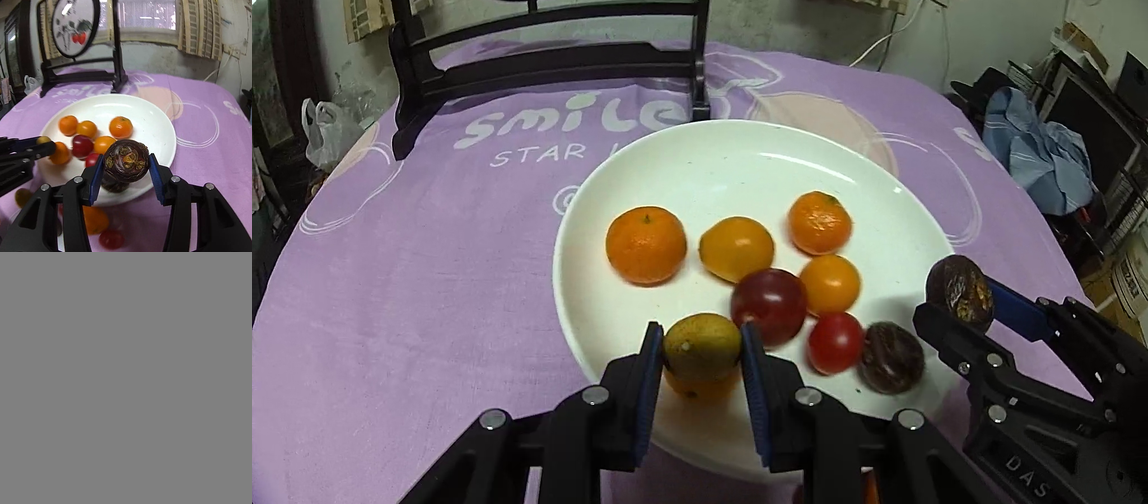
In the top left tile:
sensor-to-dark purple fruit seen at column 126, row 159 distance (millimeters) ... 104
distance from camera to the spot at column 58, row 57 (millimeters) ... 967
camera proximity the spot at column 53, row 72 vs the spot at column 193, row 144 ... spot at column 193, row 144
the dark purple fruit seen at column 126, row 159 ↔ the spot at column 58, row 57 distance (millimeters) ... 1360
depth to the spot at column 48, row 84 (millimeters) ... 433
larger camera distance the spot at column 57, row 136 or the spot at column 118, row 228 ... spot at column 57, row 136
